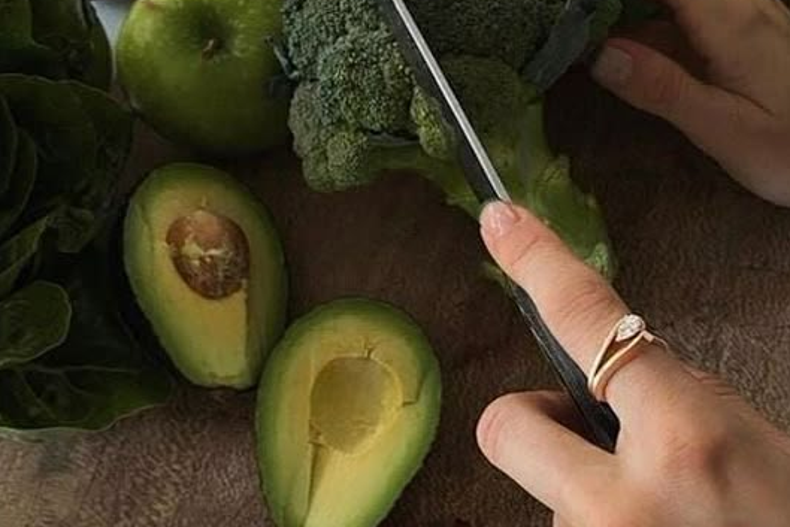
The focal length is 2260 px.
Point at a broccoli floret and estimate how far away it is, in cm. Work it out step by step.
Position in the image: (481, 51)
Endpoints: (293, 105), (619, 9)
Apparent span = √((619 − 293)² + (105 − 9)²) = 340 px
True span ≈ 11.6 cm
Depth = focal length × true span ÷ apparent span = 2260 × 11.6 ÷ 340 = 77.1 cm
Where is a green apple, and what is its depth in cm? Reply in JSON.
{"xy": [206, 61], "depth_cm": 79.1}
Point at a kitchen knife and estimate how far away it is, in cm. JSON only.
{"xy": [438, 94], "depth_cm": 74.4}
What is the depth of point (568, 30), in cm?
77.6
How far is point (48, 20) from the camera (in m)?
0.772
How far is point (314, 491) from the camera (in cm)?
75.1
